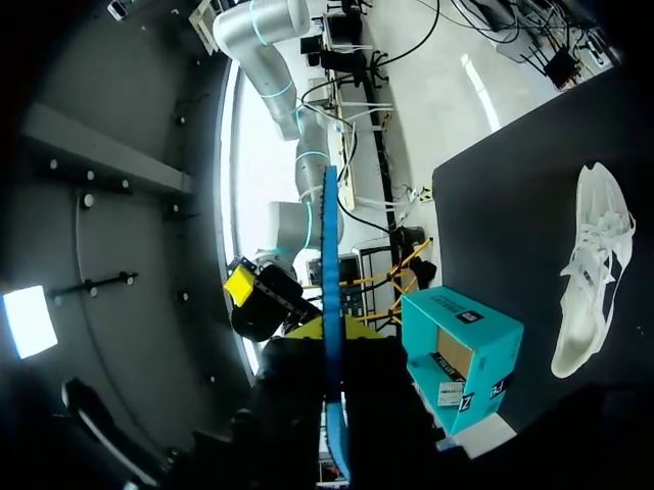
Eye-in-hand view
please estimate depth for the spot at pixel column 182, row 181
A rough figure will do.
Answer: 2.4 meters.
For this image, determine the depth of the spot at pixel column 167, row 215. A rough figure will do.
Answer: 2.4 meters or so.
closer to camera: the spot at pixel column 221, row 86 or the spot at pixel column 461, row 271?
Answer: The spot at pixel column 461, row 271 is nearer the lens.
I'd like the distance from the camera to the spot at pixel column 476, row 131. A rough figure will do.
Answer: 1.1 meters.
